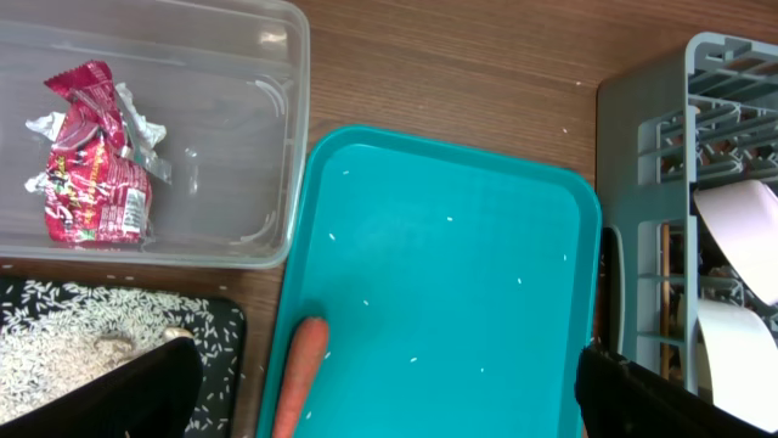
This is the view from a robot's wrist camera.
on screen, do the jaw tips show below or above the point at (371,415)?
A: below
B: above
B

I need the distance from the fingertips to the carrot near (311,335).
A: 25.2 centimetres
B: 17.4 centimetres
A

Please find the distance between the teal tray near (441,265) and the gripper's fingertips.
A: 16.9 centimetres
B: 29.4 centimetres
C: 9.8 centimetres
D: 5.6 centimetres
B

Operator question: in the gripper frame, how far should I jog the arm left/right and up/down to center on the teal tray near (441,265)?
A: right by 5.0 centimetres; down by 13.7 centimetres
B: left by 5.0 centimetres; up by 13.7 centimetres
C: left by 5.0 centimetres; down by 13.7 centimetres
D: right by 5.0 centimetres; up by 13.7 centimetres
A

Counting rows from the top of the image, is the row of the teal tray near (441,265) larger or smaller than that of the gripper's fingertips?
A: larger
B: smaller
B

